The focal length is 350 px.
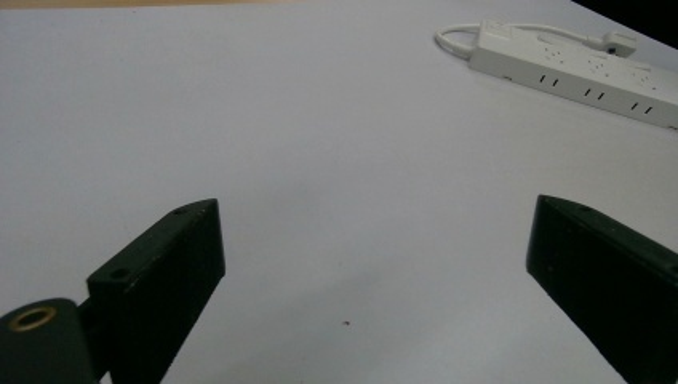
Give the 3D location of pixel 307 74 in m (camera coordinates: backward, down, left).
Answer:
(-0.302, -0.103, 0.027)

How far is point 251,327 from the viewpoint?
151 millimetres

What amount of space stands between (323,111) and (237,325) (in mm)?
171

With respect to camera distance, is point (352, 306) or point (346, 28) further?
point (346, 28)

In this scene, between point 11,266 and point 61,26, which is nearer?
point 11,266

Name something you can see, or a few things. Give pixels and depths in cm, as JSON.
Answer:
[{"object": "strip", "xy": [576, 74], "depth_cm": 32.7}]

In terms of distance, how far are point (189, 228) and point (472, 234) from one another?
170 millimetres

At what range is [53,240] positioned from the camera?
0.540ft

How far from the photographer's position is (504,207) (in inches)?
8.85

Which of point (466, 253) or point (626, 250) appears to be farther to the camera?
point (466, 253)

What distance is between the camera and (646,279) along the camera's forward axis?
0.202 feet

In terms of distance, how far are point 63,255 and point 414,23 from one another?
1.357 feet

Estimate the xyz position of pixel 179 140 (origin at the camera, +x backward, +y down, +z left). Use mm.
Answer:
(-224, -34, 103)

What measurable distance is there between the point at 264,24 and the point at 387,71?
0.139 m

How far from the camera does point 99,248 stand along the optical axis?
16.5cm

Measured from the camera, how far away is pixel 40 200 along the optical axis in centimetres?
17.8

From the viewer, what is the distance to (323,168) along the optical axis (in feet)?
0.738

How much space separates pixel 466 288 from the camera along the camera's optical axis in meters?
0.180
